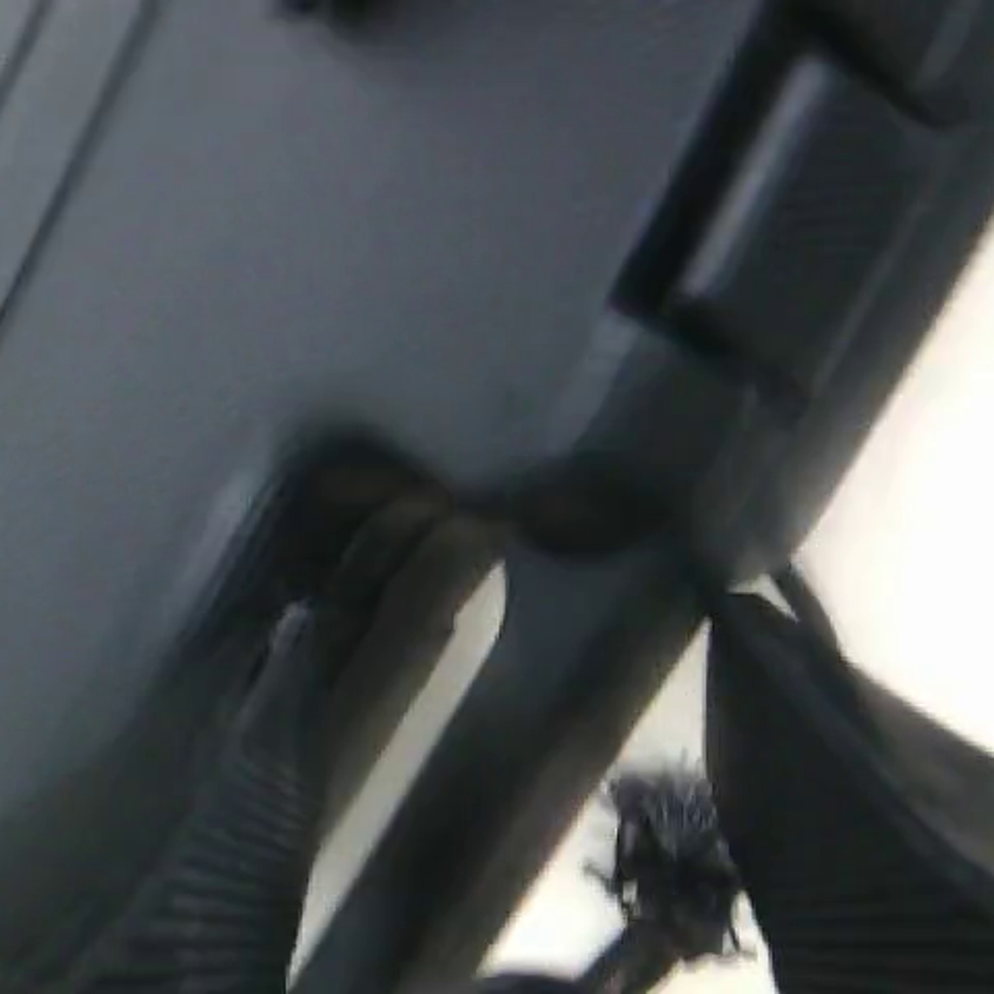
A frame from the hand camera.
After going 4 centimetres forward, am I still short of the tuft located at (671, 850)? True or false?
True.
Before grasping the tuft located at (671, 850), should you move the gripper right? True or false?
True.
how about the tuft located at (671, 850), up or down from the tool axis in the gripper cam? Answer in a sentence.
Per the wrist feed, pointing the jaws at the tuft located at (671, 850) needs a move down.
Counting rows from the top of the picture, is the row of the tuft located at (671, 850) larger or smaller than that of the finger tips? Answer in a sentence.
The row number is larger for the tuft located at (671, 850).
